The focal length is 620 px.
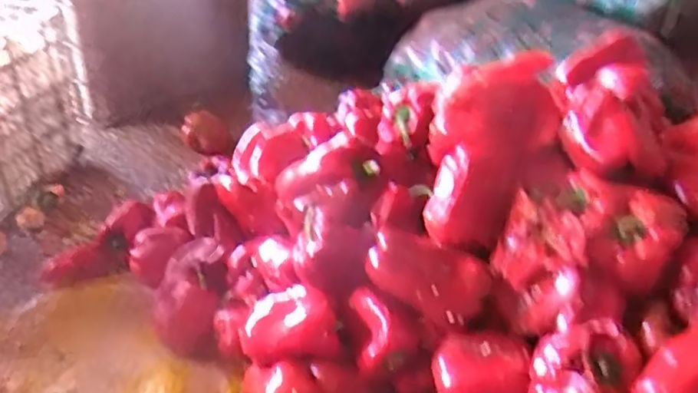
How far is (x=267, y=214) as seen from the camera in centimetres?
78.6

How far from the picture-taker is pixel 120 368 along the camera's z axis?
2.344ft

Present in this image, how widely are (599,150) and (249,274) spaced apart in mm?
413

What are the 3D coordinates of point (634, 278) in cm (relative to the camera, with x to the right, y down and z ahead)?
(28.2, 8.0, 60.7)

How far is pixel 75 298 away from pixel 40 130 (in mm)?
398

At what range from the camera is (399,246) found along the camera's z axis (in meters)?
0.655

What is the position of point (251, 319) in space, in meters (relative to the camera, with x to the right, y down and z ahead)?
(-0.101, 0.128, 0.639)

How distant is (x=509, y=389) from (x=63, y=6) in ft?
3.660

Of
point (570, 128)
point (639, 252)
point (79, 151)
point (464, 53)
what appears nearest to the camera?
point (639, 252)

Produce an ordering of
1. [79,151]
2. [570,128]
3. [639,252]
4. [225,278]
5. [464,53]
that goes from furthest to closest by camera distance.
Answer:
[79,151] → [464,53] → [225,278] → [570,128] → [639,252]

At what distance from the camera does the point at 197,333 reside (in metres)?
0.747

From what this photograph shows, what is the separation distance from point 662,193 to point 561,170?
0.097 meters

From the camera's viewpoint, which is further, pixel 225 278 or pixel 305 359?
pixel 225 278

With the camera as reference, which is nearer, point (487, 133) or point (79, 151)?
point (487, 133)

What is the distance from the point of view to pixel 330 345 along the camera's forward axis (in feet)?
2.050

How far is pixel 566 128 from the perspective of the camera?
25.37 inches

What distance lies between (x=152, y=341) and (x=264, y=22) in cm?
126.4

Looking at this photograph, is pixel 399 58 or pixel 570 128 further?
pixel 399 58

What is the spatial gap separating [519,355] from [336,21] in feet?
3.762

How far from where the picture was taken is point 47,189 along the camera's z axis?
103.8 cm

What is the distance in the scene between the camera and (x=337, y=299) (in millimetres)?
649

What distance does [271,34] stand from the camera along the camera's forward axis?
5.818 feet

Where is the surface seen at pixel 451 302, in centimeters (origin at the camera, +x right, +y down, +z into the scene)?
(10.1, 10.5, 60.7)
